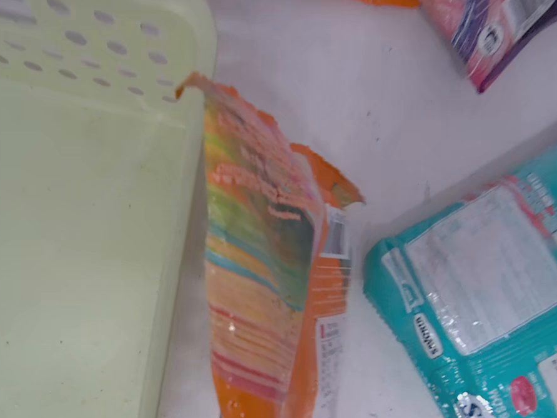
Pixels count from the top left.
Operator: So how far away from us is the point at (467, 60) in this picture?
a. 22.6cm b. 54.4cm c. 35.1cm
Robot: a.
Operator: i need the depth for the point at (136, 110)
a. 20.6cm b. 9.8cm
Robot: a.
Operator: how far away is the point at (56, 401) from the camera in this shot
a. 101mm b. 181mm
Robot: b.
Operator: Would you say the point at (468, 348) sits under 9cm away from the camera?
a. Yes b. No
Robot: b.
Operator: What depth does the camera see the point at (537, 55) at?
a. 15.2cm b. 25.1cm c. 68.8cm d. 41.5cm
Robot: b.
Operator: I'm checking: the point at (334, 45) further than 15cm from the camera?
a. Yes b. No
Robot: a.
